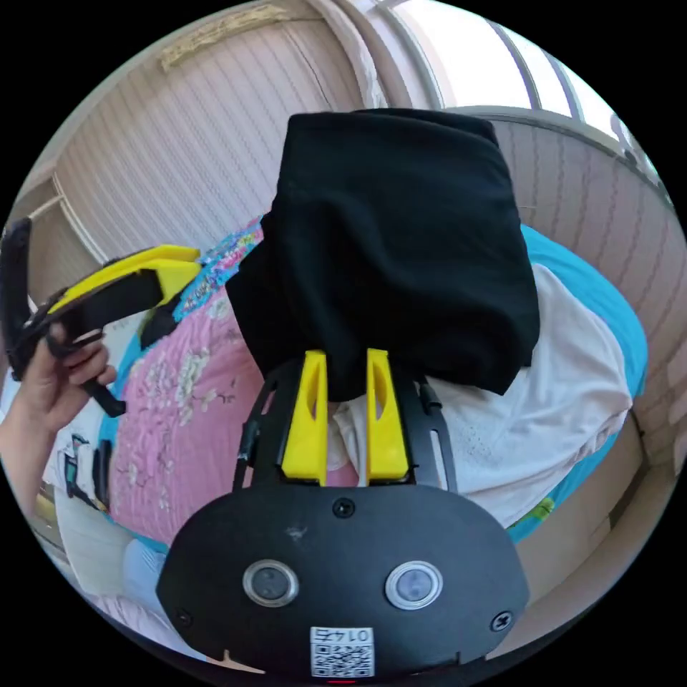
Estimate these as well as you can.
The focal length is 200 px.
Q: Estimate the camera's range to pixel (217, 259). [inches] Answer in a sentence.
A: The distance between the lens and pixel (217, 259) is 48.0 inches.
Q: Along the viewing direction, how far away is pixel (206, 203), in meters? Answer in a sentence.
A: The camera sees pixel (206, 203) at a depth of 1.344 meters.
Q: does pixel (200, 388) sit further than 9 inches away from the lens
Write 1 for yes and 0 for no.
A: 1
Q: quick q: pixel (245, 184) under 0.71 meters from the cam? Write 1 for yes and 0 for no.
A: 0
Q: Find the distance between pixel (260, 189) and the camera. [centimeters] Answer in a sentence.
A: Looking through the camera, pixel (260, 189) is about 143.2 centimeters away.
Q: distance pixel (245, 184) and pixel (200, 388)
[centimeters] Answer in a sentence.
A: The distance from pixel (245, 184) to pixel (200, 388) is 193.9 centimeters.
